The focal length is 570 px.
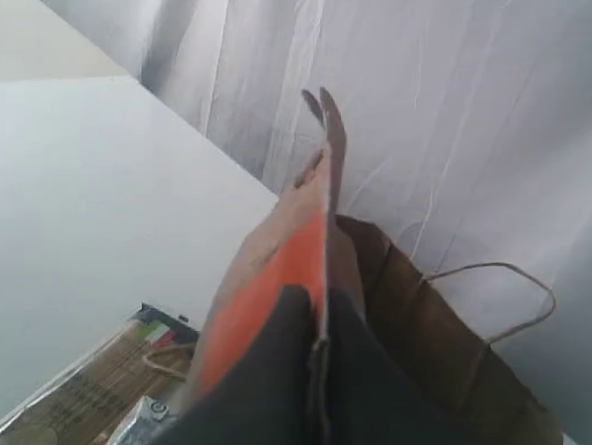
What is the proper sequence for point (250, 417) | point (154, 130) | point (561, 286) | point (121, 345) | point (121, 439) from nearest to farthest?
1. point (250, 417)
2. point (121, 439)
3. point (121, 345)
4. point (561, 286)
5. point (154, 130)

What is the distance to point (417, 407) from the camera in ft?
0.254

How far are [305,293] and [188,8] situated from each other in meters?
1.250

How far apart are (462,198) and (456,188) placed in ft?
0.058

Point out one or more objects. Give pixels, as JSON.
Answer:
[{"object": "pouch", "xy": [276, 261]}]

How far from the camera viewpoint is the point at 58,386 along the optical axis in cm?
58.6

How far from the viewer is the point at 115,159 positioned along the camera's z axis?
100.0 cm

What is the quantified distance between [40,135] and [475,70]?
0.753 m

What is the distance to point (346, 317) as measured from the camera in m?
0.103

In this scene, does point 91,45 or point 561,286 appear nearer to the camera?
point 561,286

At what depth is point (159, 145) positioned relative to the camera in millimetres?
1076

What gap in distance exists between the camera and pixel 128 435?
51.7cm

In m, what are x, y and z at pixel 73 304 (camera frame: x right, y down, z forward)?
(-0.263, 0.096, 0.696)

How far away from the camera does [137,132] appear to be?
1.104 m

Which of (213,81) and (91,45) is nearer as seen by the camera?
(213,81)

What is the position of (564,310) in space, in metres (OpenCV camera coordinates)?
(0.360, 0.117, 0.765)

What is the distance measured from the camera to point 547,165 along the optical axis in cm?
73.7

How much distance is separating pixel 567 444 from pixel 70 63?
1260mm
